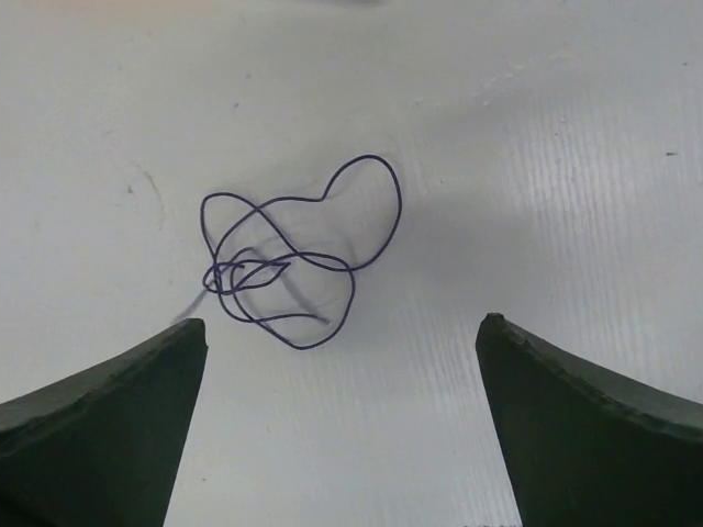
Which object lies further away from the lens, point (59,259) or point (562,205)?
My answer is point (59,259).

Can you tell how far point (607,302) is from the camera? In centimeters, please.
Its depth is about 23.2 cm.

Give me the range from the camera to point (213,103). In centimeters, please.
Close to 26.3 cm.

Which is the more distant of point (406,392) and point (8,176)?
Point (8,176) sits farther back.

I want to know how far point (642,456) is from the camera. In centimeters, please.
6.9 cm, roughly.

